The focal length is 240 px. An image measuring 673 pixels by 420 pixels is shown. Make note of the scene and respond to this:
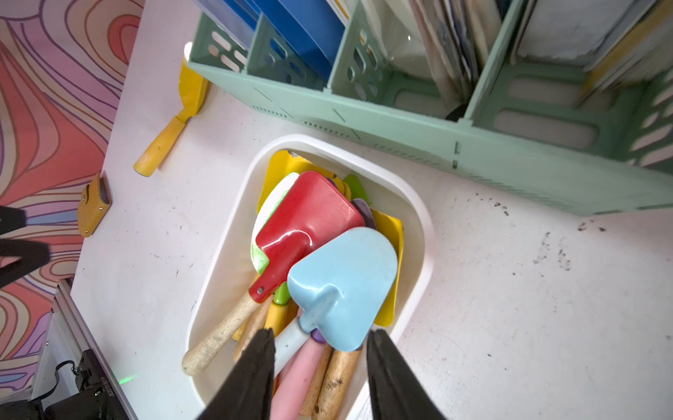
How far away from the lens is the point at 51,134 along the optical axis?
46.4 centimetres

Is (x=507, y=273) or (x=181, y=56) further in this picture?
(x=181, y=56)

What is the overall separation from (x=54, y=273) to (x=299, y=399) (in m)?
0.698

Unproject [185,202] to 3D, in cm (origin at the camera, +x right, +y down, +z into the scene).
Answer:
(-20.9, -1.0, 35.5)

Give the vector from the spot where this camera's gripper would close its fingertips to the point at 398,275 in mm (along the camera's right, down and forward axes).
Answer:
(48, -10, 60)

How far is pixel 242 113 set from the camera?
31.3 cm

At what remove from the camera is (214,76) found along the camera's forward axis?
21.7 centimetres

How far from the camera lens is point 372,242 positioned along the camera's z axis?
0.159 m

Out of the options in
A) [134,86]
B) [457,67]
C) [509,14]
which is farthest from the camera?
[134,86]

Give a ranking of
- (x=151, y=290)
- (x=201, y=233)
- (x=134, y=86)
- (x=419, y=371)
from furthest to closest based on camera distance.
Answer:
(x=134, y=86), (x=151, y=290), (x=201, y=233), (x=419, y=371)

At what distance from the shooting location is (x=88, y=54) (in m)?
0.463

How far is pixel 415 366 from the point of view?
0.642 feet

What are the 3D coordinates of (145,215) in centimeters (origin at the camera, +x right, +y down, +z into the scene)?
(-30.6, 1.0, 40.4)

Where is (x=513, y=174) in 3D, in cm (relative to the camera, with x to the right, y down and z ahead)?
(11.1, -1.9, 13.8)

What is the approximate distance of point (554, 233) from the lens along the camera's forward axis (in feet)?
0.532

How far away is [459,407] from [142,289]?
1.508ft

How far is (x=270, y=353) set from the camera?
0.091 metres

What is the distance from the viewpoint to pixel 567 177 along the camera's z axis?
0.112 m

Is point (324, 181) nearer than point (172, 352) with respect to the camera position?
Yes

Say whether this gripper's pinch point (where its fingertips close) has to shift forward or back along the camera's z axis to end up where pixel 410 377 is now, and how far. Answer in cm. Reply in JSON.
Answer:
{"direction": "back", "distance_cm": 3.4}

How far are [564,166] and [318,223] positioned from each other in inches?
5.55

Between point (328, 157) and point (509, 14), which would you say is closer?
point (509, 14)

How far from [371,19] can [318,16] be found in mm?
48

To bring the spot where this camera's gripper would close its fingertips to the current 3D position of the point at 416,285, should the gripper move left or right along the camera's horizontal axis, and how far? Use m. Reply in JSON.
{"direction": "right", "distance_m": 0.054}

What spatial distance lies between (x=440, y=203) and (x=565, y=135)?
8.8cm

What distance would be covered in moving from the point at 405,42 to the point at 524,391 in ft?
0.819

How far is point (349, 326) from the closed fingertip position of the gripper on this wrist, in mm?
90
